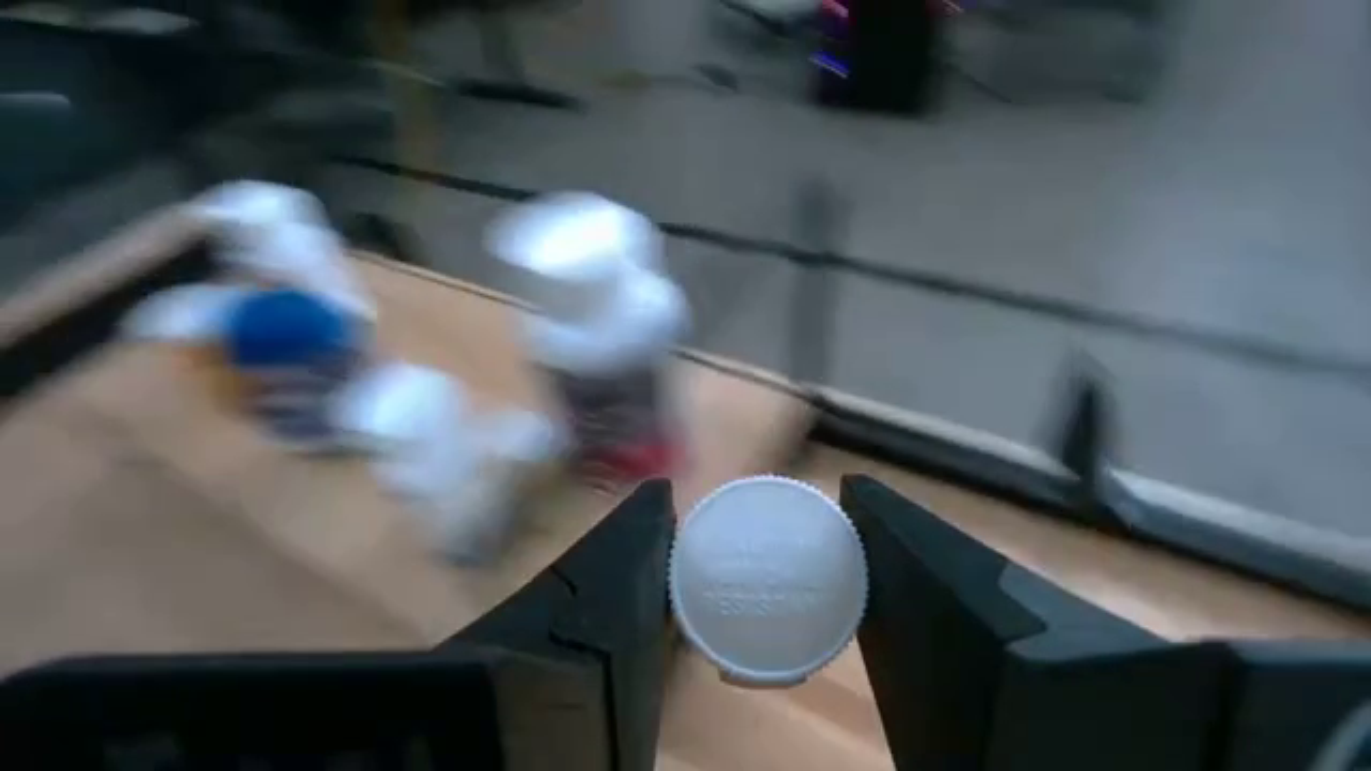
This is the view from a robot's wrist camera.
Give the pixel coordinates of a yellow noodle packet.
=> I don't see the yellow noodle packet anywhere in the frame.
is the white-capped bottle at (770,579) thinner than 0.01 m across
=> No
